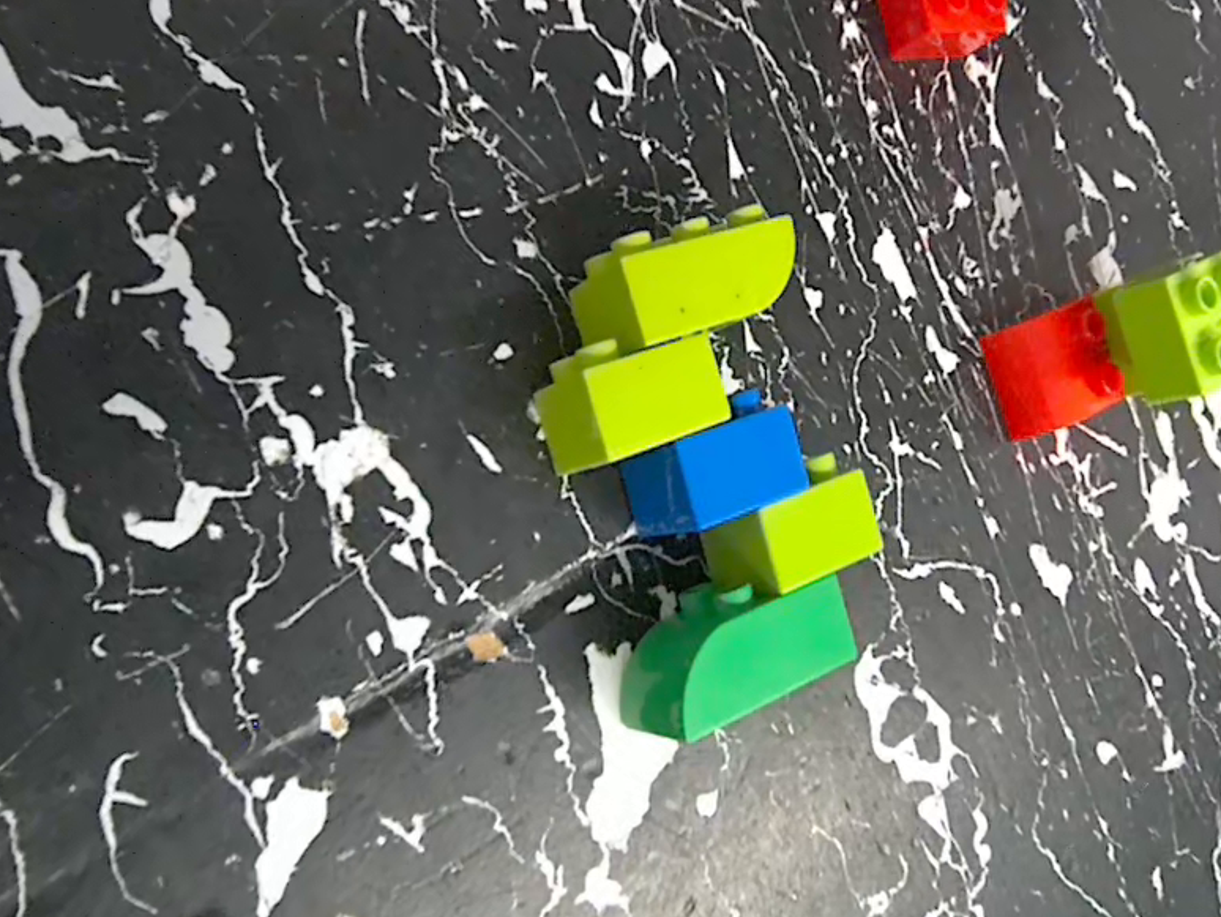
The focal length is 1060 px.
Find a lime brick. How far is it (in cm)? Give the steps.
Position in the image: (683, 286)
Endpoints: (573, 308), (794, 248)
Size in pixels = √((794 - 573)² + (308 - 248)²) = 229 px
Physical size ≈ 5.2 cm
Depth = focal length × physical size / size in pixels = 1060 × 5.2 / 229 = 24.1 cm
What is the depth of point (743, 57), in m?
0.288
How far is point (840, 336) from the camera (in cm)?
29.1
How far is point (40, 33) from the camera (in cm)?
20.3
